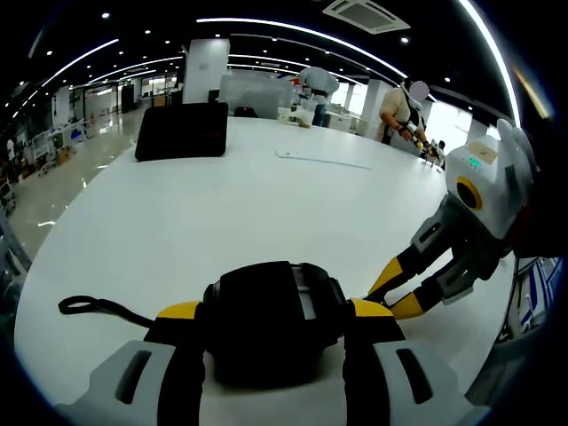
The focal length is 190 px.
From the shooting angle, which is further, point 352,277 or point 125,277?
point 352,277

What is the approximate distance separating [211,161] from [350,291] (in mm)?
362

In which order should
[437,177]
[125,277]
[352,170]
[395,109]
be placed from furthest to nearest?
1. [395,109]
2. [437,177]
3. [352,170]
4. [125,277]

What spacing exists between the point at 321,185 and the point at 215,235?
237 mm

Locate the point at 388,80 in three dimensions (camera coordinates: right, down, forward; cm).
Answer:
(330.4, -412.0, 387.6)

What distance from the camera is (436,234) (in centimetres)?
12.7

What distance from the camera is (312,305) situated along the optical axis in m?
0.08

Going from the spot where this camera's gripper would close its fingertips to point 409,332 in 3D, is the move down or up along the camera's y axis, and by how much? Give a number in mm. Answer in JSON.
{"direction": "down", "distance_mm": 72}

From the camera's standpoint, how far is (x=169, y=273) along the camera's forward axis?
15.9cm

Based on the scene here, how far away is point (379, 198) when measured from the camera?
0.38 meters

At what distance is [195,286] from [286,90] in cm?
120.1

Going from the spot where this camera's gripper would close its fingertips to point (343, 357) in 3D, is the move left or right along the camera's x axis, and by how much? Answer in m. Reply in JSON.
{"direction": "right", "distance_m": 0.052}

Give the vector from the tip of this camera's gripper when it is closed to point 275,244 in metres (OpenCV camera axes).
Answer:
(-0.008, -0.025, 0.104)

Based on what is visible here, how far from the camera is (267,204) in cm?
28.1

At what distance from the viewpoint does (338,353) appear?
12.4 cm

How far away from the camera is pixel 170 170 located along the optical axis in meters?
0.33

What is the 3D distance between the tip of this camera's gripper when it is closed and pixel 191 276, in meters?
0.10

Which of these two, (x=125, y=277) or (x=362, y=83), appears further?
(x=362, y=83)

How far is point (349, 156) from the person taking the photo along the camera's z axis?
589 mm

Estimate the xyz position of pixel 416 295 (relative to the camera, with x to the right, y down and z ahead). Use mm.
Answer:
(116, 68, 117)

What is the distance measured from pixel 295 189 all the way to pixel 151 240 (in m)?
0.25

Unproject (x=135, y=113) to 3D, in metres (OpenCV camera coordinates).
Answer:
(-4.076, -2.894, 3.517)

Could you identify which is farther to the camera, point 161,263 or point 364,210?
point 364,210

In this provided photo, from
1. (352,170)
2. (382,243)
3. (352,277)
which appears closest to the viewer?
(352,277)

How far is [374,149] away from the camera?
826 millimetres

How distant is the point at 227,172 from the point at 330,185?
20.8cm

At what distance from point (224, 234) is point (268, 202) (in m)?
0.09
